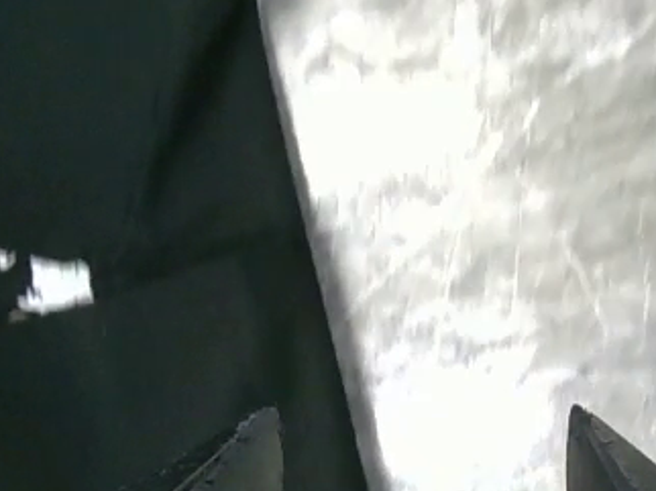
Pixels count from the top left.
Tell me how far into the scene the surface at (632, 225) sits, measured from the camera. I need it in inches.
Close to 9.1 in.
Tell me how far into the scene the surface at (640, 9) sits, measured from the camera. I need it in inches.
Close to 8.8 in.
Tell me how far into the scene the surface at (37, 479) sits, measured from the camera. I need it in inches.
Close to 12.8 in.
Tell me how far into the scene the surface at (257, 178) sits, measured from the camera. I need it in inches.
Close to 10.8 in.
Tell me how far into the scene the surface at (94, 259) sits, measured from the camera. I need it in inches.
Close to 11.8 in.
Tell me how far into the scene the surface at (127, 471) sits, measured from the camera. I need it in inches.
Close to 12.1 in.
